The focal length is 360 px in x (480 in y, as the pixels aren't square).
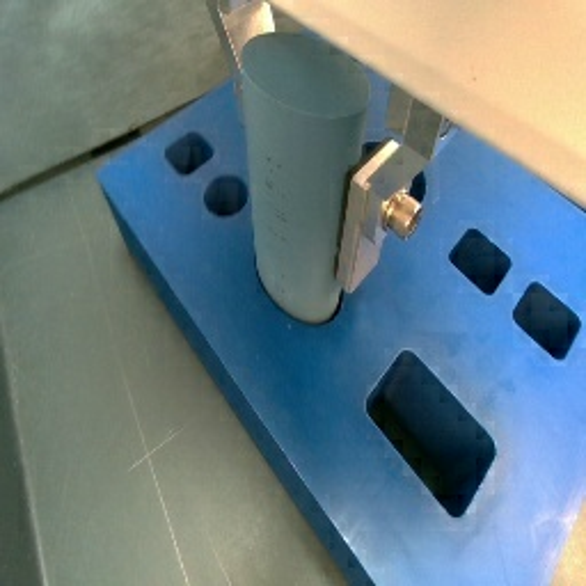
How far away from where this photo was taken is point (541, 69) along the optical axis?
5.4 cm

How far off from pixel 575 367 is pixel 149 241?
18.7 centimetres

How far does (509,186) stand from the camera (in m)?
0.185

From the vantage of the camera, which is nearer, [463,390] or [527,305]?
[463,390]

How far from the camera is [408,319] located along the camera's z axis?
5.98 inches

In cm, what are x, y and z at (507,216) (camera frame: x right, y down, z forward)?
(11.0, -3.0, 17.6)

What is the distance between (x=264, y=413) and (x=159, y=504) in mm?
72

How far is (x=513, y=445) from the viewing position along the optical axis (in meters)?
0.130

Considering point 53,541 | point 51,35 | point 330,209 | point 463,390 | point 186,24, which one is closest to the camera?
point 330,209

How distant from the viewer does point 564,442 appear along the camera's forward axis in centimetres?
13.0

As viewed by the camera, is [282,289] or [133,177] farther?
[133,177]

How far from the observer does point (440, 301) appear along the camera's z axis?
15.6 cm

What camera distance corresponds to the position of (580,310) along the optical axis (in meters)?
0.154

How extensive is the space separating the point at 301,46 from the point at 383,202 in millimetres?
43

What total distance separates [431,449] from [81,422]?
0.174 meters

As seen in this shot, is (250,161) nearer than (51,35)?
Yes

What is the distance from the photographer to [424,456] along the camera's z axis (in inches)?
6.83

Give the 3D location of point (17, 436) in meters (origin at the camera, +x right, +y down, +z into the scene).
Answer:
(-0.136, 0.053, 0.179)

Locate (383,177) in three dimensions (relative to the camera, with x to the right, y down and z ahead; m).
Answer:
(0.027, -0.025, 0.101)

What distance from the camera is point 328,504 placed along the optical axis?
0.121m

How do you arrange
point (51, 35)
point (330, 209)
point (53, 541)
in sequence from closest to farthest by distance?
point (330, 209), point (53, 541), point (51, 35)

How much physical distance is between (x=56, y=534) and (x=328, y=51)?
0.187 metres

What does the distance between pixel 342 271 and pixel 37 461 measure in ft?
0.539
